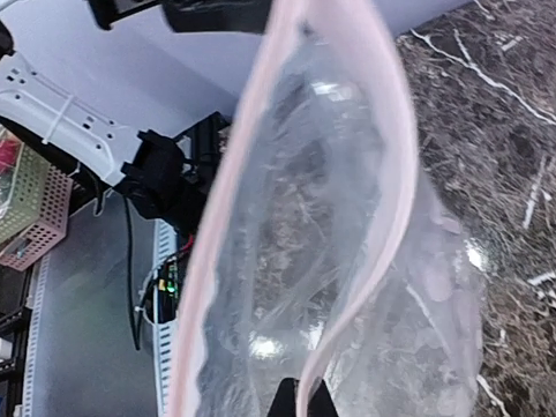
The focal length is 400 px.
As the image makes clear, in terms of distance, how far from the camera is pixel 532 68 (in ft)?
1.284

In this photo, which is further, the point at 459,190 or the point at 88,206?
the point at 88,206

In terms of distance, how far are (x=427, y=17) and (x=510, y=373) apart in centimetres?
53.2

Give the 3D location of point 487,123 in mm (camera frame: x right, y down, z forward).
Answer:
(235, -95, 393)

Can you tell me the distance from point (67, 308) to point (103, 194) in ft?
0.783

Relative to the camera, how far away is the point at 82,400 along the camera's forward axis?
1.624 feet

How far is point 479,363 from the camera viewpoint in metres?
0.285

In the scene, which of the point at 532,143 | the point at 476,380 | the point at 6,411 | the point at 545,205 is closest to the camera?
the point at 476,380

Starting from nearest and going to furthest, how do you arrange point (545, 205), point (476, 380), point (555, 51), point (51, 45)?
1. point (476, 380)
2. point (545, 205)
3. point (555, 51)
4. point (51, 45)

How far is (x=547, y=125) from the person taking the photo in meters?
0.350

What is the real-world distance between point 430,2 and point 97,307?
0.719 meters

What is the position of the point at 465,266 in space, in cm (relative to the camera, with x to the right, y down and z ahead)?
(16.8, 5.3, 32.7)

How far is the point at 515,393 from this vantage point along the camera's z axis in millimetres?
256

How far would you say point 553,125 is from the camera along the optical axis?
346 millimetres

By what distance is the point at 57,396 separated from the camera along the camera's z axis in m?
0.527

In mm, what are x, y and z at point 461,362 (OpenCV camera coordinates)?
(152, 130, 289)

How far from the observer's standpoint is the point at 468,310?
1.007 feet

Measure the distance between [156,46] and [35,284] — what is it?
55.4cm

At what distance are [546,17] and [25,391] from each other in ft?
3.423

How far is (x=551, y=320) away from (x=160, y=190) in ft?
1.386

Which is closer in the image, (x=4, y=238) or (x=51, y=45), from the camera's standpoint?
(x=51, y=45)

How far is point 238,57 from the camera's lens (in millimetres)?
601

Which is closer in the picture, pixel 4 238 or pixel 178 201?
pixel 178 201
